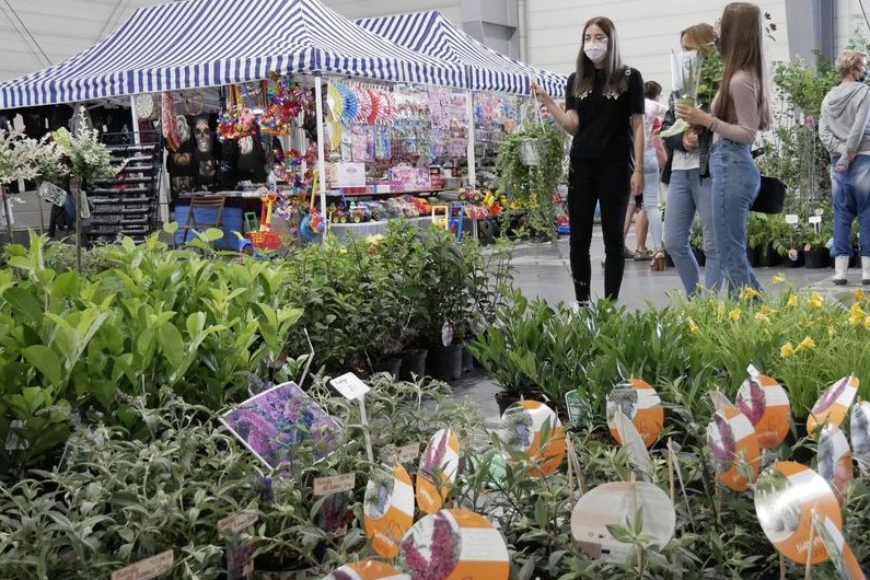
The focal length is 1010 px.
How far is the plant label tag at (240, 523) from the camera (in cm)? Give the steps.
Opposite edges: (217, 529), (258, 515)
Physical size ≈ 6.3 cm
Apparent size = √((258 - 217)² + (529 - 515)²) = 43 px
Depth = focal length · physical size / apparent size = 1010 · 6.3 / 43 = 148.0 cm
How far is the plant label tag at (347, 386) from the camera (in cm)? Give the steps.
Opposite edges: (338, 376), (363, 399)
Physical size ≈ 6.1 cm
Apparent size = √((363 - 338)² + (399 - 376)²) = 34 px
Depth = focal length · physical size / apparent size = 1010 · 6.1 / 34 = 181.2 cm
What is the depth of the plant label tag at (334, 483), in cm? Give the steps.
Opposite edges: (312, 488), (355, 481)
Physical size ≈ 6.9 cm
Apparent size = √((355 - 312)² + (488 - 481)²) = 44 px
Depth = focal length · physical size / apparent size = 1010 · 6.9 / 44 = 158.4 cm
